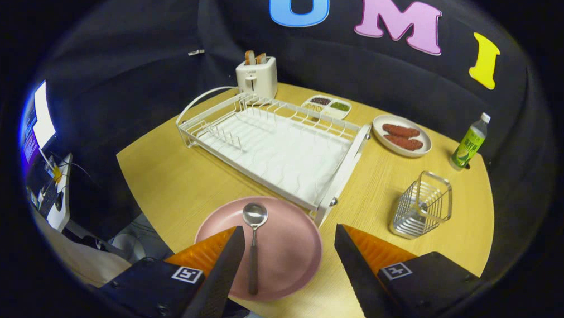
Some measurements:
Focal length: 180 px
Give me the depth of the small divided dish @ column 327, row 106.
Somewhere near 59.7 centimetres.
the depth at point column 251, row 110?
Depth: 57.5 centimetres.
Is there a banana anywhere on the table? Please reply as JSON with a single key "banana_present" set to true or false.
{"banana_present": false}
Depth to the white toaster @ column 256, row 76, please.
Looks like 52.1 centimetres.
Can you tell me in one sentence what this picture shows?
A two-fingered gripper is held over a table set with a pink plate and spoon, a white dish rack, a toaster, a plate of food, a wire basket and a green-labelled bottle.
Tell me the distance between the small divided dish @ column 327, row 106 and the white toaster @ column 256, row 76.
Close to 26.4 centimetres.
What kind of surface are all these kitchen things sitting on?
A light wooden table
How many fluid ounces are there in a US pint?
There are 16 US fluid ounces in a US pint.
